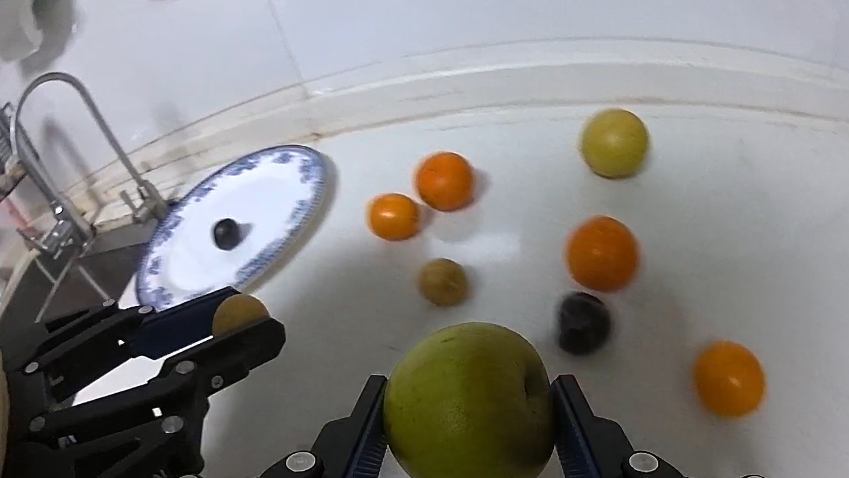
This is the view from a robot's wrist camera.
Prompt: In physical terms, which is narrower: the yellow-green fruit at pixel <614, 143> or the dark plum?
Response: The dark plum

Prompt: To reach the yellow-green fruit at pixel <614, 143>, which way would the large green fruit at pixel <470, 412> need to slide across the image, right or left?
Response: Right

Prompt: What vertical direction in the picture is the large green fruit at pixel <470, 412> from the yellow-green fruit at pixel <614, 143>, up or down?
Response: Down

Prompt: Seen from the camera, does the large green fruit at pixel <470, 412> appear closer or farther than the dark plum?
Response: Closer

